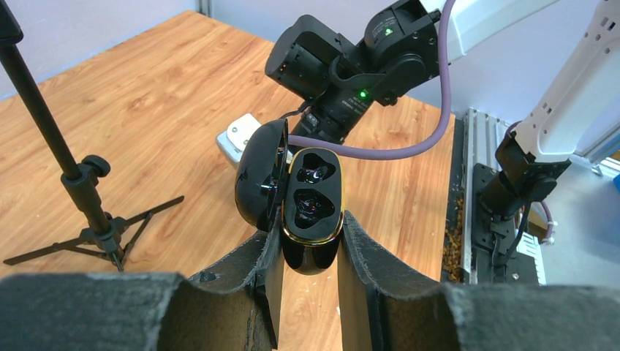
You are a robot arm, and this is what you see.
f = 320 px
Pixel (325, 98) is 18.7 centimetres above the table.
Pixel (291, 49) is 23.7 centimetres above the table.
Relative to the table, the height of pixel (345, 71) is 22.4 centimetres.
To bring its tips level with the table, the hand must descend 25.9 centimetres.
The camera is 38.1 centimetres above the table.
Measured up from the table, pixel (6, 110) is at 0.0 centimetres.
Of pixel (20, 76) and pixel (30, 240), pixel (30, 240) is lower.
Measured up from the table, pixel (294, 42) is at 24.2 centimetres.
